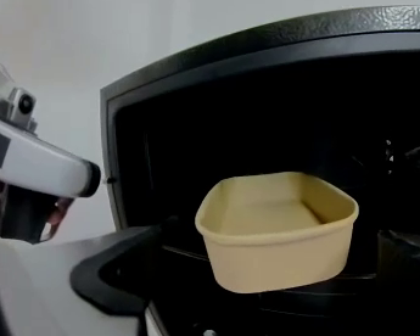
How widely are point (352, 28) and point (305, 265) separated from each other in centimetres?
14.5

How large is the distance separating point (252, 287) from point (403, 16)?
0.19 meters

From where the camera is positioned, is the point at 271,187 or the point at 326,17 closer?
the point at 326,17

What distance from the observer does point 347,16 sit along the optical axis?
0.07 m

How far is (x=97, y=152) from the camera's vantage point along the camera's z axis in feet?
1.77

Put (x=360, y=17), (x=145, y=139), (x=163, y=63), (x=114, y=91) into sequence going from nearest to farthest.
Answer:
1. (x=360, y=17)
2. (x=163, y=63)
3. (x=114, y=91)
4. (x=145, y=139)

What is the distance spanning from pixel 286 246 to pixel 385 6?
0.16 m

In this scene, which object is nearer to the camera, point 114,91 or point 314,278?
point 314,278

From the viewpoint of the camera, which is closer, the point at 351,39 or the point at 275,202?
the point at 351,39

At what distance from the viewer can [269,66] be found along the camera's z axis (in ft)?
0.34

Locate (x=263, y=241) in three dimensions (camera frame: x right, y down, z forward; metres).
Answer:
(0.025, 0.037, 0.086)

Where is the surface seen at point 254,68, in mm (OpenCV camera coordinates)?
(27, -65, 108)

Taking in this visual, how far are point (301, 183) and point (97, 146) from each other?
1.841ft

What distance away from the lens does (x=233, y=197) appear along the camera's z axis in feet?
0.81

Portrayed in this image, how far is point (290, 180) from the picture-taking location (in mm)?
235

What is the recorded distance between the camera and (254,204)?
0.806ft

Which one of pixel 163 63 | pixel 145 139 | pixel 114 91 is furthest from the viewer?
pixel 145 139

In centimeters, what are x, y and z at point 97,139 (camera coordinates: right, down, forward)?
(-33.8, -7.6, 53.4)

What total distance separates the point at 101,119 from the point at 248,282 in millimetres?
234

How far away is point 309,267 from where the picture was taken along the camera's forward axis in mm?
89

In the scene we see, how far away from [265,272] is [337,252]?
4.3 centimetres

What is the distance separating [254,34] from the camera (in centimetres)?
10.4

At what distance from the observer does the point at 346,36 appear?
7.1 centimetres
